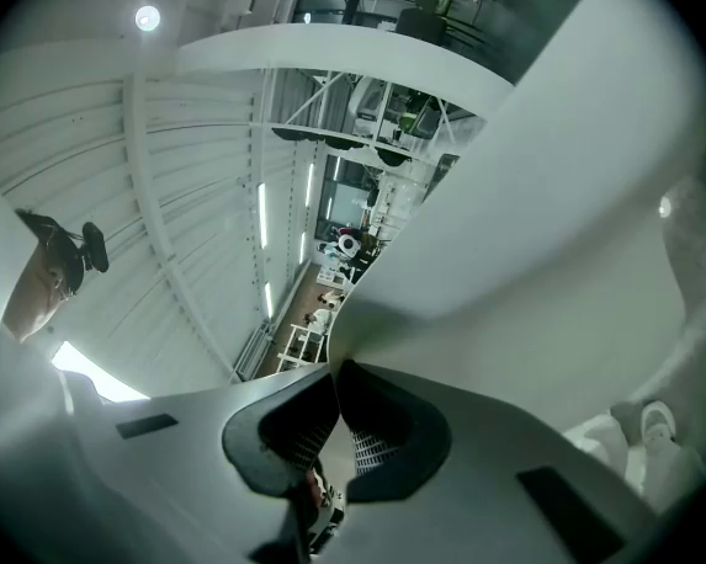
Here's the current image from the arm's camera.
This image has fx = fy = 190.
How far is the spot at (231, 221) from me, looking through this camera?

268 centimeters.

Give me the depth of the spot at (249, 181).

279 centimeters.

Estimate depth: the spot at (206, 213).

206 centimeters.

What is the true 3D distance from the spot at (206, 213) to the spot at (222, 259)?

94 centimeters.

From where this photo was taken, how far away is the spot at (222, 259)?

277 centimeters.

